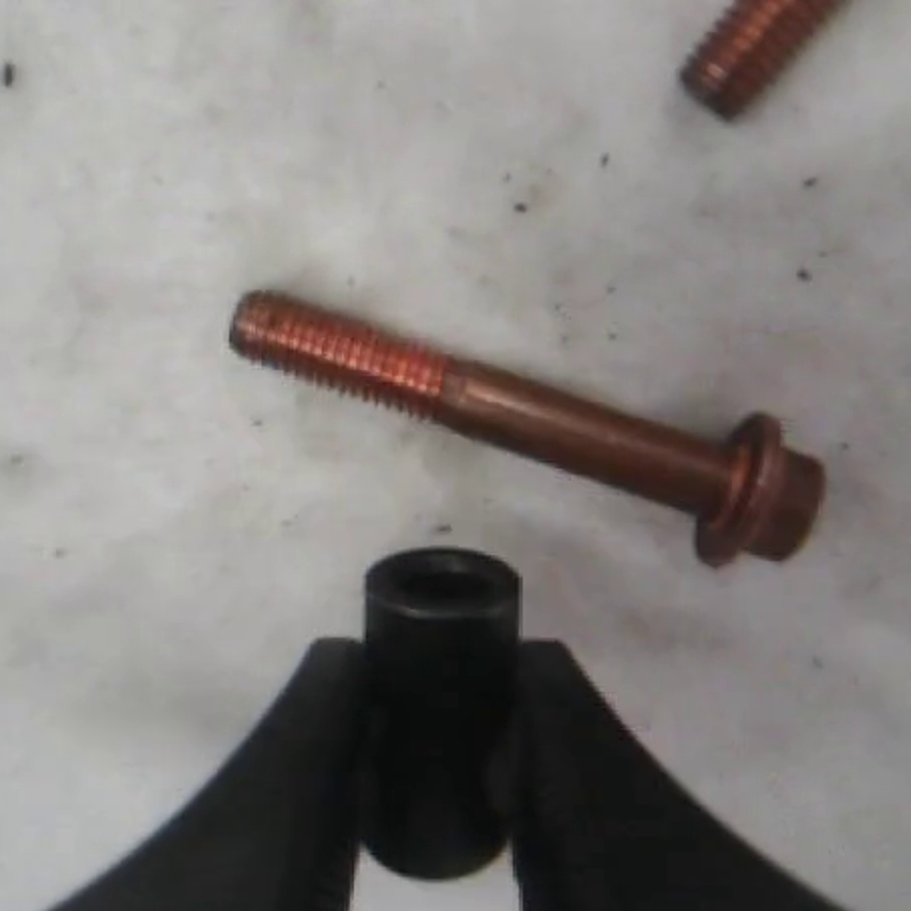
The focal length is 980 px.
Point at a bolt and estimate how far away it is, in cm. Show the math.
Pixel: (531, 429)
Edge pixels: (309, 382), (818, 511)
Size in the image = √((818 - 309)² + (511 - 382)²) = 525 px
Physical size ≈ 6.4 cm
Distance from the camera = focal length · physical size / size in the image = 980 · 6.4 / 525 = 11.9 cm
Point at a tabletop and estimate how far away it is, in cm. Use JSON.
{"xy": [3, 606], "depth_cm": 13.9}
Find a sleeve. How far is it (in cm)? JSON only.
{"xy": [437, 704], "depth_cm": 10.4}
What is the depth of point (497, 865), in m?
0.153
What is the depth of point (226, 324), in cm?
12.6
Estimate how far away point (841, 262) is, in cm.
12.2
